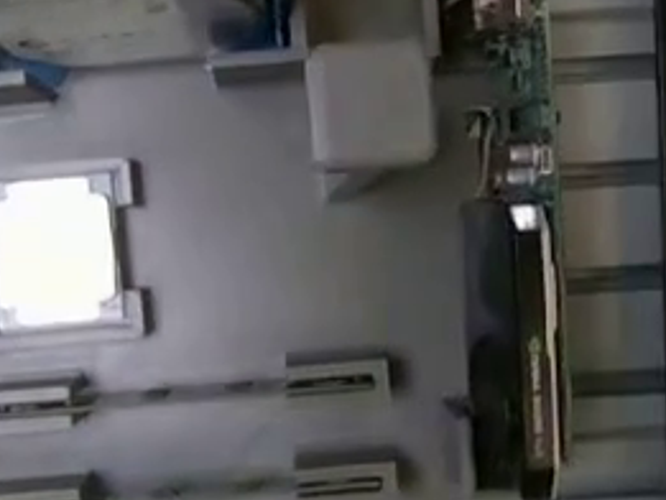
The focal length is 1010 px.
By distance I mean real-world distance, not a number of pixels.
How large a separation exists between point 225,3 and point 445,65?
0.308 feet

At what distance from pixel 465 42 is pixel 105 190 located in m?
0.134

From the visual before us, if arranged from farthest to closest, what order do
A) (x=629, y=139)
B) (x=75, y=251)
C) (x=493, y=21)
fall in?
(x=629, y=139) > (x=75, y=251) > (x=493, y=21)

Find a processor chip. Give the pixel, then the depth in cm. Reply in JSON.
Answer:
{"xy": [52, 256], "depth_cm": 34.9}

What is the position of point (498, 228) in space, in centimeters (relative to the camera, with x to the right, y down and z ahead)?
(5.0, -0.6, 30.8)

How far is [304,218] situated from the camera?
366mm

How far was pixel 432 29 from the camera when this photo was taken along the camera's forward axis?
1.101 feet

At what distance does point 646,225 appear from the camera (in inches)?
15.01

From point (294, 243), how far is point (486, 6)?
10.8 centimetres

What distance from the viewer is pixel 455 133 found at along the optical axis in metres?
0.367

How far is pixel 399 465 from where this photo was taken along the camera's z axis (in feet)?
1.200

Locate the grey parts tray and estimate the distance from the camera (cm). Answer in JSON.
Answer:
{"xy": [238, 215], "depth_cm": 36.5}

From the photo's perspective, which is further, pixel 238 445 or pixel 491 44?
pixel 238 445

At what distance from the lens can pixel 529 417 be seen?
298 mm

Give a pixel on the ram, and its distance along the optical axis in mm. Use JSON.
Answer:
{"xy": [187, 391], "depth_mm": 364}

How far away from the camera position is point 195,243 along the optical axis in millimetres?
365

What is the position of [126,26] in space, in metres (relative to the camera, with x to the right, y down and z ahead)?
(-0.064, -0.069, 0.310)

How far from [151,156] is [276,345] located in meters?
0.082

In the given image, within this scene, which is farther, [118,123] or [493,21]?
[118,123]

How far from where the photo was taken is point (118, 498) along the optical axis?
0.364 meters
